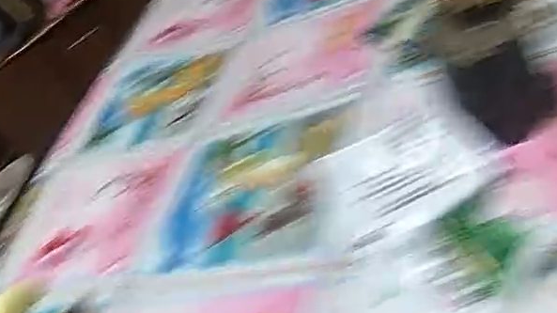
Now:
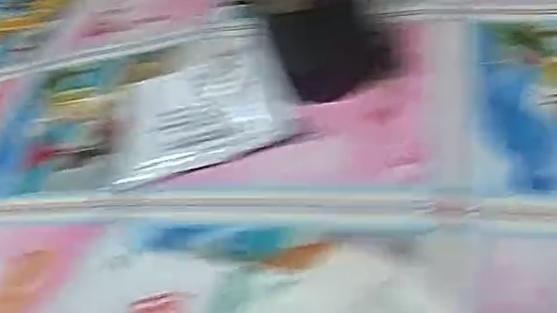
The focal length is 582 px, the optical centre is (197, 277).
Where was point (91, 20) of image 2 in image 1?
[242, 86]
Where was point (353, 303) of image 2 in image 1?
out of view
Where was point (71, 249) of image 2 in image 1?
out of view
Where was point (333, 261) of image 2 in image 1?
out of view
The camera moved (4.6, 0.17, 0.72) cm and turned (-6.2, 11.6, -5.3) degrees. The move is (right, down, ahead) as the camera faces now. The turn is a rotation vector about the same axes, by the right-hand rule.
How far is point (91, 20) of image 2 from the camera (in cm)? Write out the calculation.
In image 1: (242, 86)
Lens distortion: too large to triangulate
Depth ≈ 40.6 cm
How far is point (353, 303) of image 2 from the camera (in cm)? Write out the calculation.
In image 1: out of view, so can't triangulate
Depth ≈ 19.2 cm
